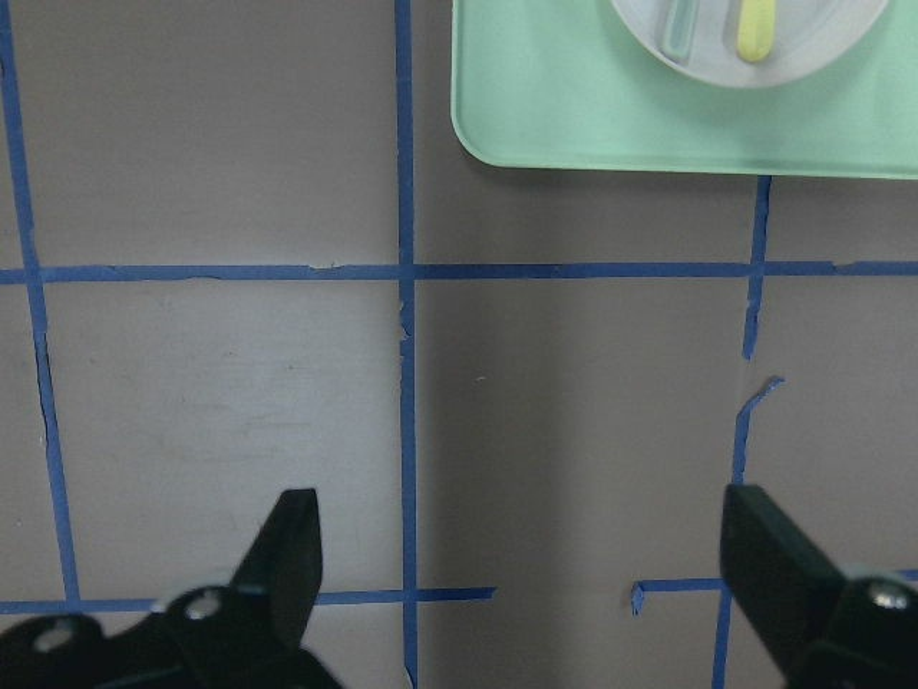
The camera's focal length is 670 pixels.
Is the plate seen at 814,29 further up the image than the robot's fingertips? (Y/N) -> Y.
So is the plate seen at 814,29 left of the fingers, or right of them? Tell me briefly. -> For the plate seen at 814,29, it's right.
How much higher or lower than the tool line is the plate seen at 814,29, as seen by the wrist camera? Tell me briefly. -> Nudge it 0.175 meters up.
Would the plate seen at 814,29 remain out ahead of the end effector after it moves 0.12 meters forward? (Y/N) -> Y.
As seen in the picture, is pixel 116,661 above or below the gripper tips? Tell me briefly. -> Pixel 116,661 appears below the gripper tips in the picture.
